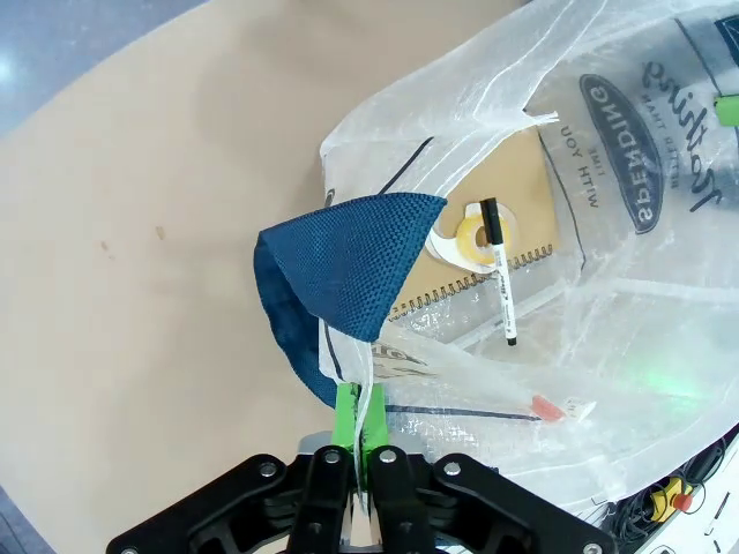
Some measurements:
Question: How far into the scene is pixel [113, 184], counting from the camera in m? Round it.
Answer: Around 0.32 meters

Question: How far into the scene is pixel [128, 312], counting from the camera in m? Round it.
Answer: Around 0.34 meters

Question: How far into the scene is pixel [84, 418], counting from the camera in m? Round it.
Answer: Around 0.33 meters

Question: How far into the scene is pixel [266, 197], counting from the camera in m? Round it.
Answer: Around 0.36 meters

Question: How far into the scene is pixel [46, 423], counting from the camera in m? Round it.
Answer: Around 0.32 meters

Question: How far into the scene is pixel [180, 454], counting from the camera in m? Round it.
Answer: Around 0.36 meters

Question: How far into the scene is pixel [90, 368], counting from the camera in m? Round it.
Answer: Around 0.33 meters

